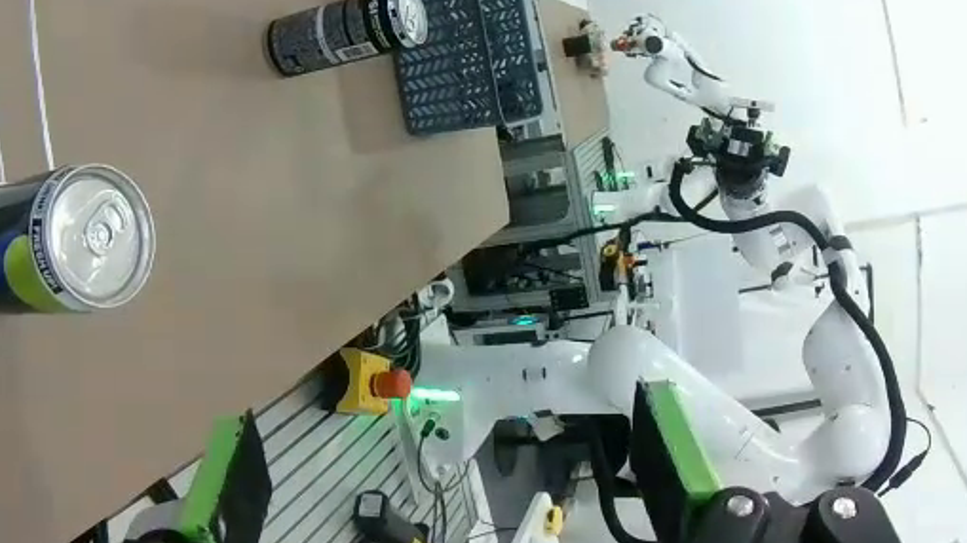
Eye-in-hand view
The real width of the mid-table can is roughly 5.4 cm.
End to end, the mid-table can spans about 14.9 cm.
From where the picture was taken, the mid-table can is about 55.1 cm away.
